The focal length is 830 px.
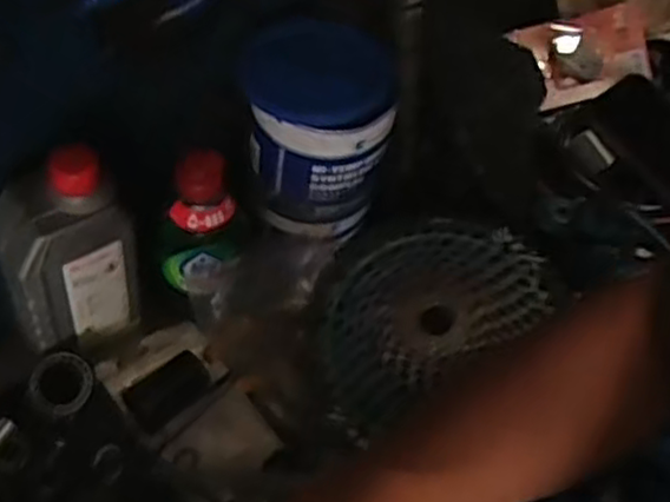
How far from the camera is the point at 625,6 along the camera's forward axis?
725 mm

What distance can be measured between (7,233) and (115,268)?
7.4 cm

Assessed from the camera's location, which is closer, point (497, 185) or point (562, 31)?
point (497, 185)

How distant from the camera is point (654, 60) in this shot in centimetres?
75.1

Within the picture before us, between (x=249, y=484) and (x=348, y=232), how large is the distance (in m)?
0.205

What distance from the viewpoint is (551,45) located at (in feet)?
2.364

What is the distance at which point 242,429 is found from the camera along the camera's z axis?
59.1 cm

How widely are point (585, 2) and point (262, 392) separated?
17.81 inches

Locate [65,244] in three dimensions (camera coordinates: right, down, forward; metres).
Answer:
(-0.165, -0.004, 0.501)

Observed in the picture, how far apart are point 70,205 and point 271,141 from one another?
14.0cm

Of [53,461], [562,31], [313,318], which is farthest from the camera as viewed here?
[562,31]

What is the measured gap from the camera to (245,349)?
61.2cm

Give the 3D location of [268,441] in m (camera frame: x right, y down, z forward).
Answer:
(-0.048, 0.137, 0.592)

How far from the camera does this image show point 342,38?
0.564 metres

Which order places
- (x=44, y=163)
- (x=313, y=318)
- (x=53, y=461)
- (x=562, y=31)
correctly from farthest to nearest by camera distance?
1. (x=562, y=31)
2. (x=313, y=318)
3. (x=53, y=461)
4. (x=44, y=163)

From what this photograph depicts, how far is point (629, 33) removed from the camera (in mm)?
737

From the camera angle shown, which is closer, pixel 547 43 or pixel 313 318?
pixel 313 318

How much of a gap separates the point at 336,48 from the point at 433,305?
0.190 meters

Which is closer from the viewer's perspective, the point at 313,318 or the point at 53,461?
the point at 53,461

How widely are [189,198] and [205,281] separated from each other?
8.2 centimetres

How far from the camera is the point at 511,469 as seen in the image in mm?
400

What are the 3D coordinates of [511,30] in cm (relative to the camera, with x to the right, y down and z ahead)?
(15.1, -18.9, 71.0)

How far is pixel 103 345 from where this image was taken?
616 millimetres
